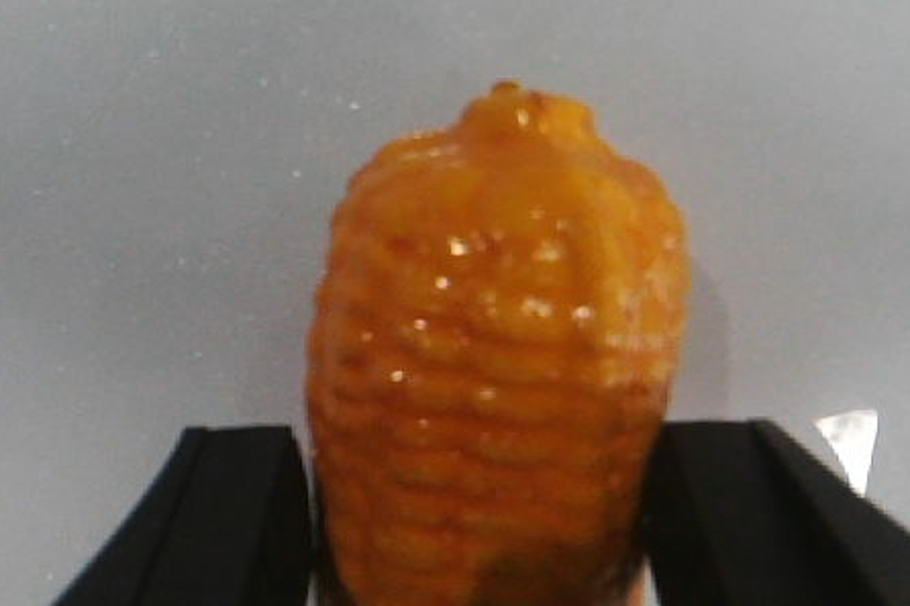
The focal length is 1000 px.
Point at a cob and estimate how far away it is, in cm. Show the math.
Pixel: (492, 315)
Edge pixels: (306, 397), (653, 441)
Apparent span = sqrt((653 - 306)**2 + (441 - 397)**2) = 350 px
Physical span ~ 3.7 cm
Distance = focal length * physical span / apparent span = 1000 * 3.7 / 350 = 10.6 cm
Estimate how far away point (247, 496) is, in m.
0.096
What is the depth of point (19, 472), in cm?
16.4
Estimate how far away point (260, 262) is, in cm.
15.5
